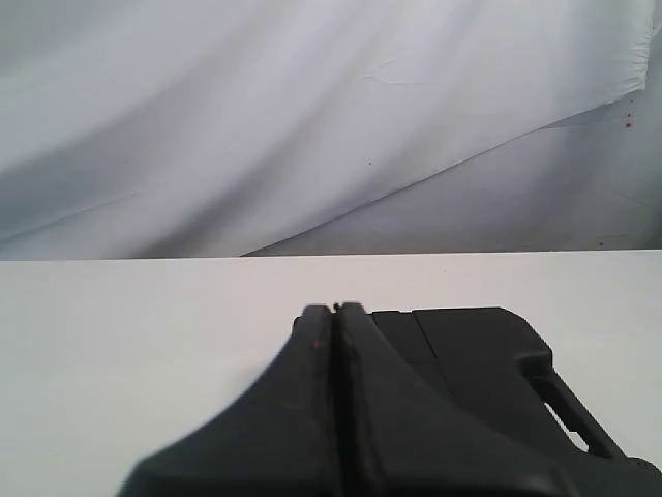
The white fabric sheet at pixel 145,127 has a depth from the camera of 88 cm.
